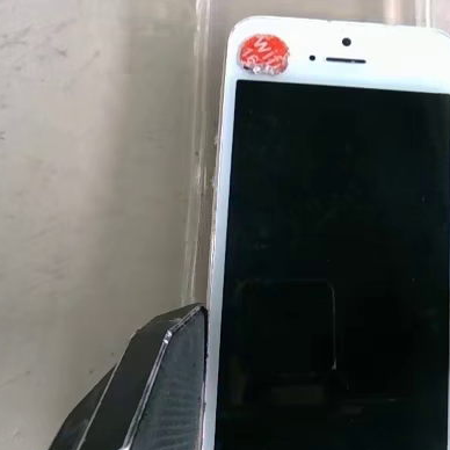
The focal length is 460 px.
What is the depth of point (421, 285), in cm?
9.7
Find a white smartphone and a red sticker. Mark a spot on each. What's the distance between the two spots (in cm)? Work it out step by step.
White smartphone: at (329, 423), depth ≈ 9.4 cm
Red sticker: at (262, 55), depth ≈ 10.4 cm
Difference across the image ≈ 8.2 cm
Depth difference = 10.4 - 9.4 = 1.0 cm
Total distance = √(difference across the image² + depth difference²) = √(8.2² + 1.0²) = 8.3 cm
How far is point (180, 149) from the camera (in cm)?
11.4
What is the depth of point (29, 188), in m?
0.110
